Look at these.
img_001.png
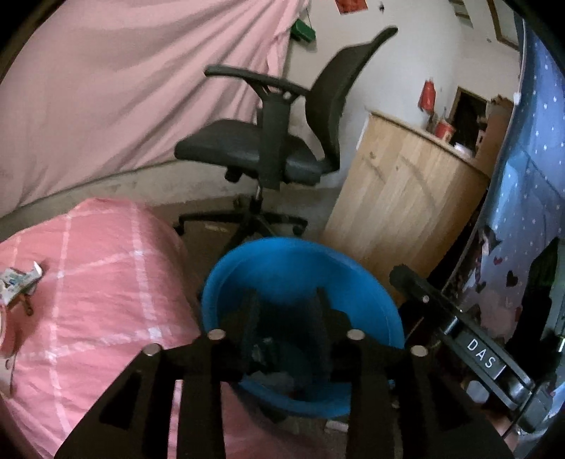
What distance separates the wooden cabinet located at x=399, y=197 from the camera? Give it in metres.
Maybe 0.526m.
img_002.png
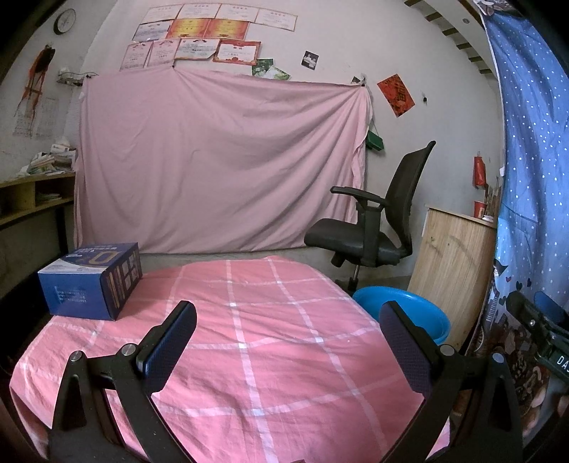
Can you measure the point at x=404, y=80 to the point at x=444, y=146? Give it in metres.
Close to 0.761m.
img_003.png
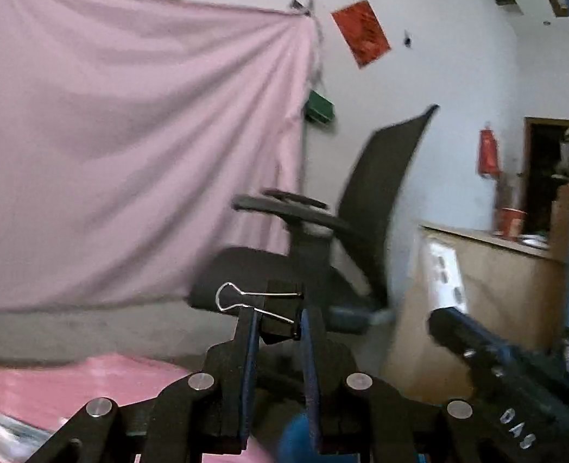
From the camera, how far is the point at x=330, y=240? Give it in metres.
Somewhere near 0.598m.
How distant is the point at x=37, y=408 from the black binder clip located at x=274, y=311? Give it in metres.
They're about 0.291m apart.
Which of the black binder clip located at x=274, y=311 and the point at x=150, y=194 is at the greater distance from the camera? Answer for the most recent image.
That's the point at x=150, y=194.
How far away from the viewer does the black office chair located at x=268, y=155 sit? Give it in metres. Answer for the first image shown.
It's 0.453m away.
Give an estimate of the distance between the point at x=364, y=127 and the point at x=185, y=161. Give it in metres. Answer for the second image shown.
1.119m or so.
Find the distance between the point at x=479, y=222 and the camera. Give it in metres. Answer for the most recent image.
About 2.478m from the camera.
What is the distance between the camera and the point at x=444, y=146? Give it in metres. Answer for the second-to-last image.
About 1.579m.
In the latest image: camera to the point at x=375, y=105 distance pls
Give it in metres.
I'd estimate 1.549m.
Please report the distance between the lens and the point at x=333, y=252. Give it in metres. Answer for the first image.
The point at x=333, y=252 sits about 0.356m away.
